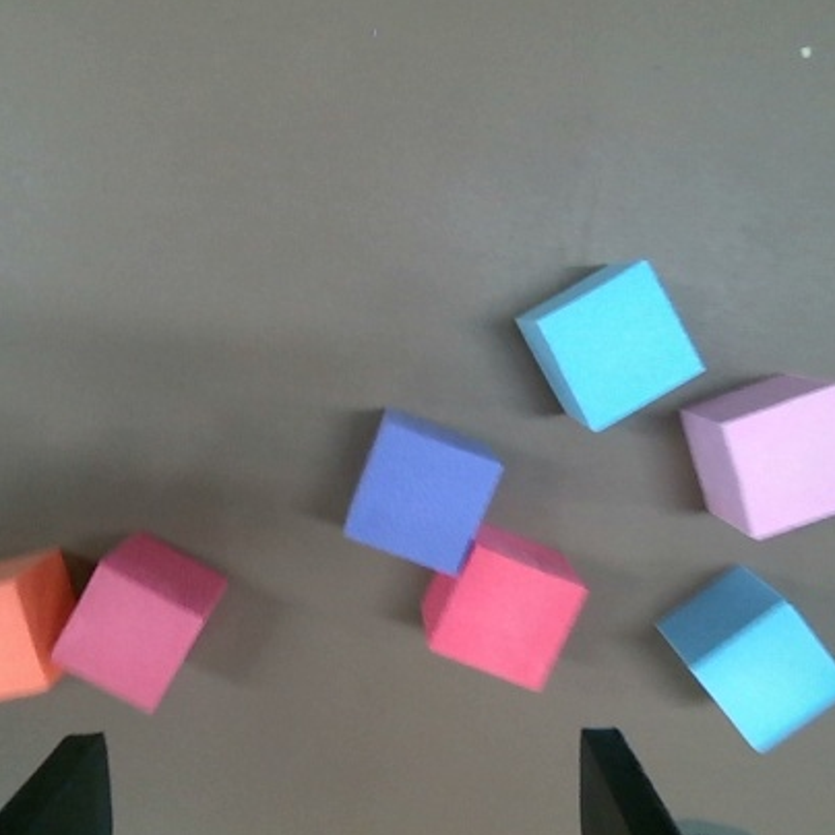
Question: Coming at the red block @ 501,616 from the side nearest the gripper: is that from the right or left in the image?
Answer: left

Question: Relative to the purple block @ 776,451, is steering to the left a move away from or toward it?
Answer: away from

Question: When passing the purple block @ 776,451 over to the red block @ 501,616, does the object travel leftward in the photo?
Answer: yes

